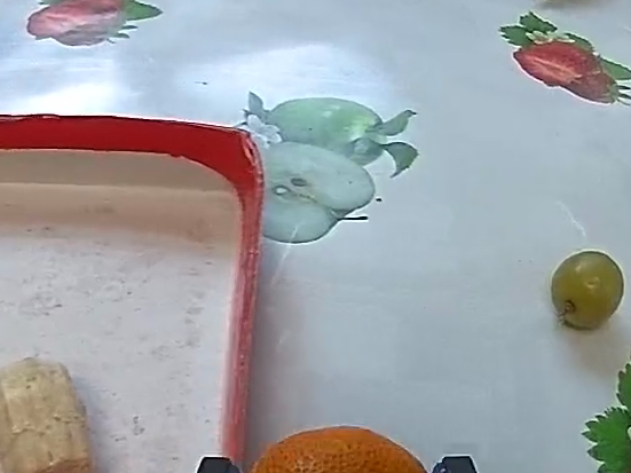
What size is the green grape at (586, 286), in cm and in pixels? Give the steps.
True size ≈ 2.7 cm
Edge pixels: (586, 251), (586, 329)
Apparent size = 329 - 251 = 78 px
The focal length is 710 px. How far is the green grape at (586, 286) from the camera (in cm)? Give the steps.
Distance = focal length · true size / apparent size = 710 · 2.7 / 78 = 24.6 cm
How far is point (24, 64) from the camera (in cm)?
31.7
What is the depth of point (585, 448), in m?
0.212
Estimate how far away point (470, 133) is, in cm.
30.9
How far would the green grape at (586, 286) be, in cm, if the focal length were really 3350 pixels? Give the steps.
Distance = focal length · true size / apparent size = 3350 · 2.7 / 78 = 116.0 cm
